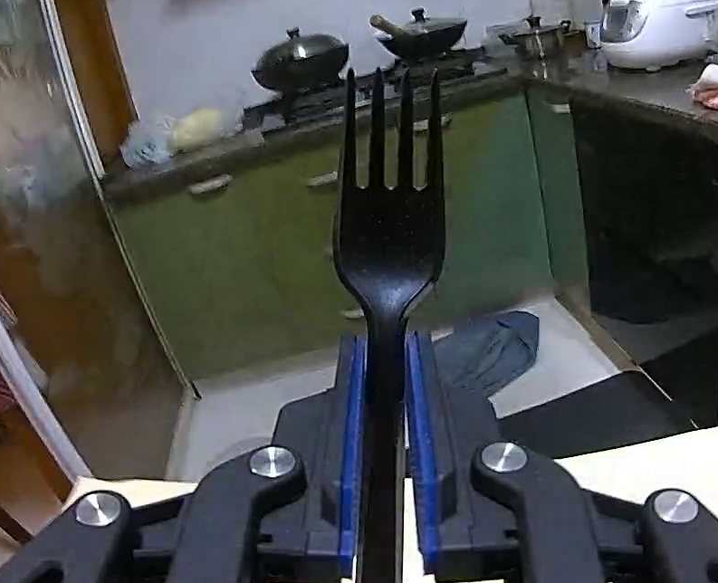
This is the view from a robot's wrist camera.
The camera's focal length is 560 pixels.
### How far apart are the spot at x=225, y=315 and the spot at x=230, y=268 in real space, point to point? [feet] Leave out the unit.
0.6

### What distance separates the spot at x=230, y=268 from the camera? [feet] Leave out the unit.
5.5

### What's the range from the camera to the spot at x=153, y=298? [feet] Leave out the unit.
5.6

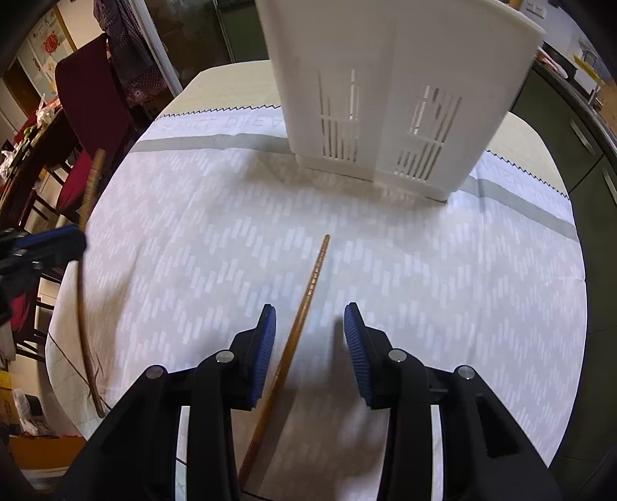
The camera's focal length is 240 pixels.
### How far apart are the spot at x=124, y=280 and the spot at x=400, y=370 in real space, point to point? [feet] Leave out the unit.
0.7

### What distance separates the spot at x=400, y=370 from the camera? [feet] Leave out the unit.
0.2

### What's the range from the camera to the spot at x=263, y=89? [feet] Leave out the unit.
0.8

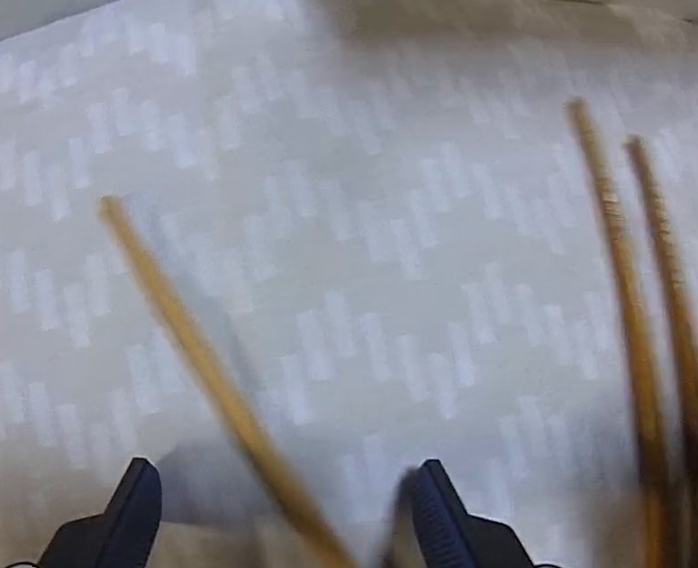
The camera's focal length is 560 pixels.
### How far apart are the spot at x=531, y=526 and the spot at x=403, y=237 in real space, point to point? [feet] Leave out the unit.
0.3

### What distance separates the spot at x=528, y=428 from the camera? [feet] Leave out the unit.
0.4

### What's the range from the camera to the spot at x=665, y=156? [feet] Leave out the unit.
0.5

